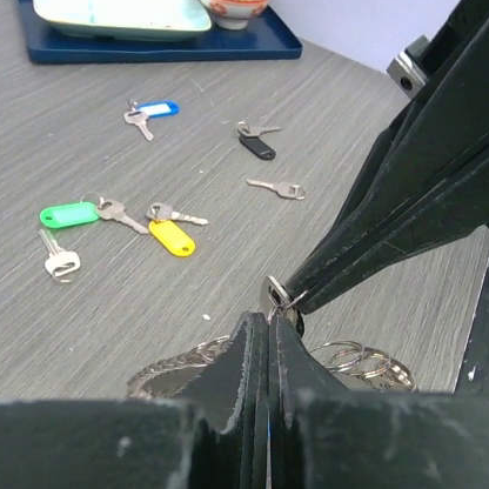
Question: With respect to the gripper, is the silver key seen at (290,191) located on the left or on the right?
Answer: Right

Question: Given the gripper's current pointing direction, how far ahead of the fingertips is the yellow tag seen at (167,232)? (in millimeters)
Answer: Approximately 193 millimeters

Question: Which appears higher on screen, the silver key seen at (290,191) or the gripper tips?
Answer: The silver key seen at (290,191)

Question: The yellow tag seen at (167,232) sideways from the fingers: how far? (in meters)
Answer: 0.088 meters left

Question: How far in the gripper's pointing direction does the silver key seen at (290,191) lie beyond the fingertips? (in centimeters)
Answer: Approximately 27.2 centimeters

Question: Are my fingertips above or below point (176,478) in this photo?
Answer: Above

